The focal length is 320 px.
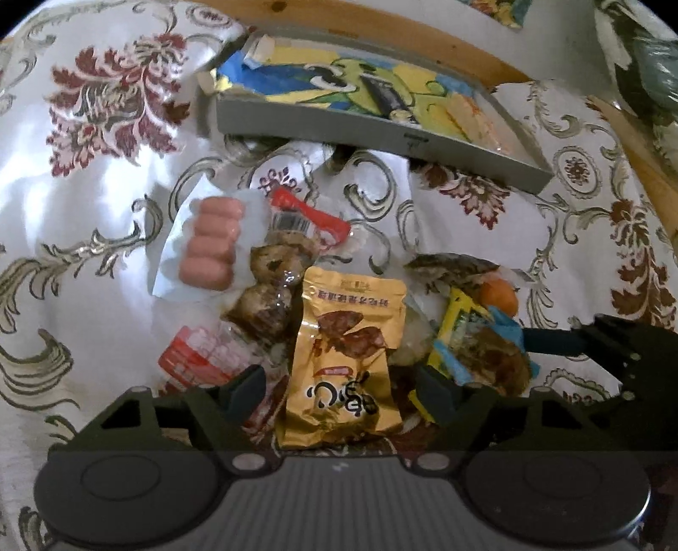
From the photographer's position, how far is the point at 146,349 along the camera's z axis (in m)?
0.141

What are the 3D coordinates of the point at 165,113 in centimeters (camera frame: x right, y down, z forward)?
(-15.3, -15.7, 20.8)

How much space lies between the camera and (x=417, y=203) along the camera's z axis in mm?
258

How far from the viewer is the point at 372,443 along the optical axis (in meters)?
0.149

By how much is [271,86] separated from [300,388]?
300 millimetres

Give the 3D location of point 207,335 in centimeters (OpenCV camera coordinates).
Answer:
(-6.9, 2.1, 15.1)

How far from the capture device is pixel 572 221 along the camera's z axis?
29.0cm

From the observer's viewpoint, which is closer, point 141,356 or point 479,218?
point 141,356

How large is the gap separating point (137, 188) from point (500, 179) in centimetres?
33.5

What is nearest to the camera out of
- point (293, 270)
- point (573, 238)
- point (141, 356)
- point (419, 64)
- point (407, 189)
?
point (141, 356)

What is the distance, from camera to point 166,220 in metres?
0.196

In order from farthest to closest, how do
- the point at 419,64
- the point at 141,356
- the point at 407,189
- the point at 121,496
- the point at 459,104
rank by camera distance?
the point at 419,64 → the point at 459,104 → the point at 407,189 → the point at 141,356 → the point at 121,496

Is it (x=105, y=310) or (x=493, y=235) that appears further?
(x=493, y=235)

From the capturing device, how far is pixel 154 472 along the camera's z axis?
4.9cm

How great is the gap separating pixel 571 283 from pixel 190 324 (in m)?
0.337

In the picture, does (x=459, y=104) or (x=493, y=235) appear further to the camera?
(x=459, y=104)

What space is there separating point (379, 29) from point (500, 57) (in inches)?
11.12

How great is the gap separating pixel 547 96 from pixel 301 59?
14.71 inches

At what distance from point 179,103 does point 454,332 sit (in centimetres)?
29.5

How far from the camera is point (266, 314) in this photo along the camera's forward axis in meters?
0.162

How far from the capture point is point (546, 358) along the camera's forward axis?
0.211 metres

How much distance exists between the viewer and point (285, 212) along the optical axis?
7.76 inches

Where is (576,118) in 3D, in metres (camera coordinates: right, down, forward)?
(0.343, -0.256, 0.307)
